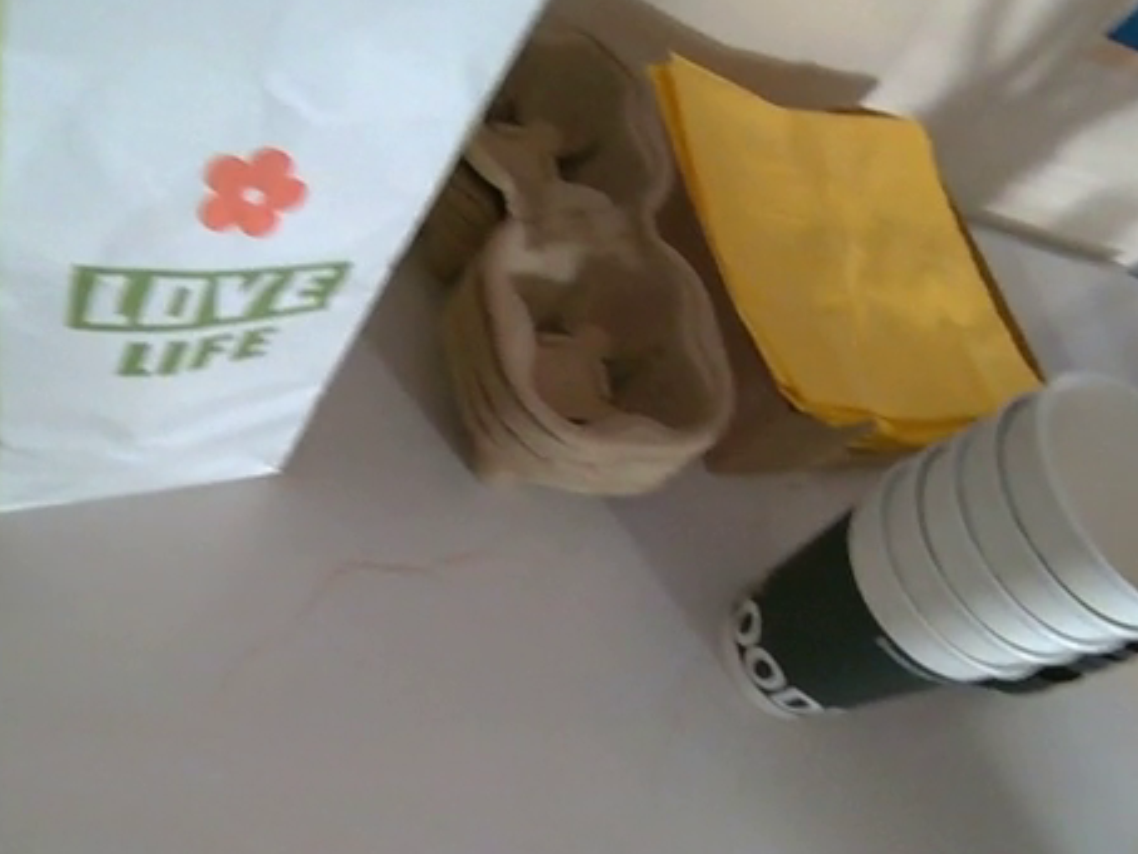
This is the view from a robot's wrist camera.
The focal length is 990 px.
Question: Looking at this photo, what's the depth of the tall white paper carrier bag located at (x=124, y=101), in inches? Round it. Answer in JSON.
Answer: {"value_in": 8}

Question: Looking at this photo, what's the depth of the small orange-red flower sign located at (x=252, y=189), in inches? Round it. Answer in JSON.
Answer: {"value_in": 9}

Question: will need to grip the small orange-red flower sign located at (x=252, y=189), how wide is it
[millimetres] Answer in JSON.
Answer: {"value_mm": 24}

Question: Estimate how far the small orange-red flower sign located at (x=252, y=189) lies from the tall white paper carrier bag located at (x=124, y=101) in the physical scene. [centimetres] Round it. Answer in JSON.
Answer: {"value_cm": 4}

